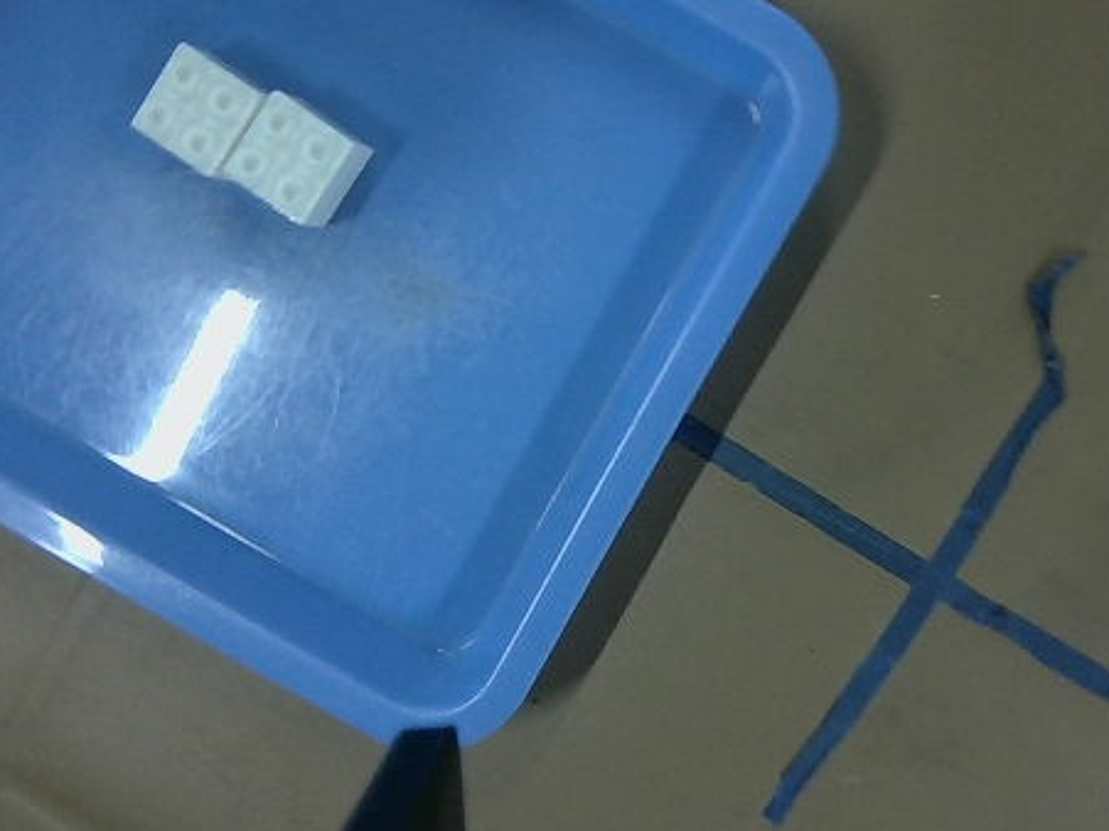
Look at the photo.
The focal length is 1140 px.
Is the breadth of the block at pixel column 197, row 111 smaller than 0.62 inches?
No.
